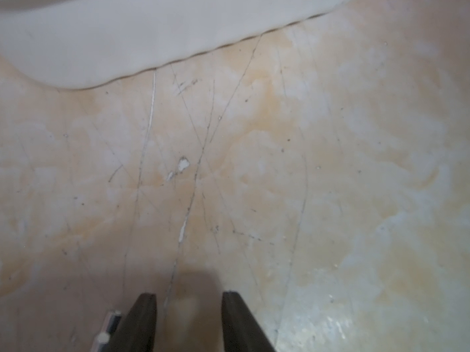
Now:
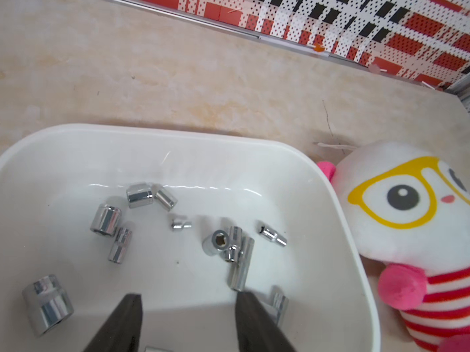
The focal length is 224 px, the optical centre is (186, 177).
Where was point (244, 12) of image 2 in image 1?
out of view
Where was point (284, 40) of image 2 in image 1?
out of view
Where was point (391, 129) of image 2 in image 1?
out of view
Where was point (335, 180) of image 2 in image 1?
out of view
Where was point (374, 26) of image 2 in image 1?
out of view
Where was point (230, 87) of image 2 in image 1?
out of view
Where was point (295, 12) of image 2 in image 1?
out of view
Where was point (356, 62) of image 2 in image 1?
out of view
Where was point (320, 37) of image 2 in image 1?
out of view
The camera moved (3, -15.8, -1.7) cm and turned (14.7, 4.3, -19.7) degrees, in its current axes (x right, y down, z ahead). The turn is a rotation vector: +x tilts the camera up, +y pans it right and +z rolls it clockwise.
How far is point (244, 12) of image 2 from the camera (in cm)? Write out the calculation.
Same point in image 1: out of view, so can't triangulate
Estimated depth ≈ 40.8 cm
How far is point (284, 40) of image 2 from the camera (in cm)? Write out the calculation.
Same point in image 1: out of view, so can't triangulate
Estimated depth ≈ 43.2 cm
